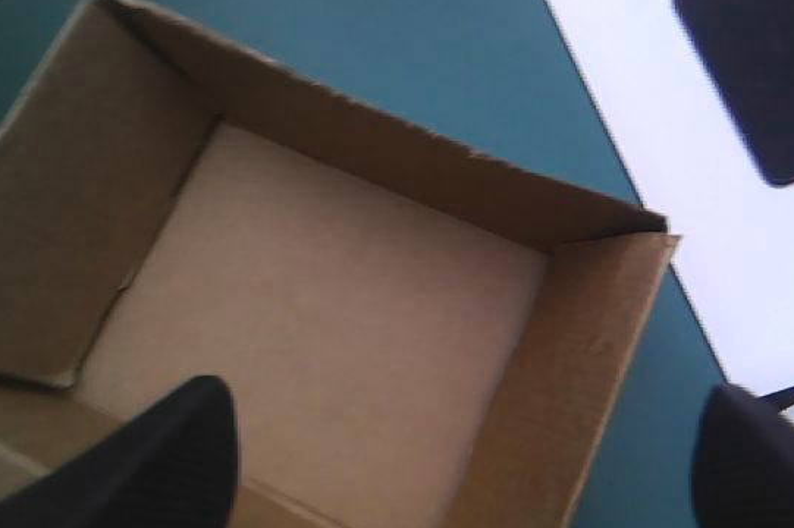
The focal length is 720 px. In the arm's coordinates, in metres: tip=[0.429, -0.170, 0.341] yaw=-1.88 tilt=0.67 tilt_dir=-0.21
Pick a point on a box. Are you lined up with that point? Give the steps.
Box: at (417, 310)
Spot straight below the gripper: (495, 457)
Offset right in the picture ≈ -0.044 m
Offset up in the picture ≈ 0.077 m
Picture right, in the arm's axes = (cos(yaw), sin(yaw)) = (cos(-1.88), sin(-1.88)) = (-0.304, -0.953)
Picture up, in the arm's axes = (-sin(yaw), cos(yaw)) = (0.953, -0.304)
Move = offset right × picture right + offset up × picture up = -0.044 × (-0.304, -0.953) + 0.077 × (0.953, -0.304) = (0.087, 0.019) m
New position = tip + move = (0.429, -0.170) + (0.087, 0.019) = (0.516, -0.151) m
Length of the move = √(0.087² + 0.019²) = 0.089 m
Lined up (within 0.02 m)? 0.089 ≥ 0.02, so no
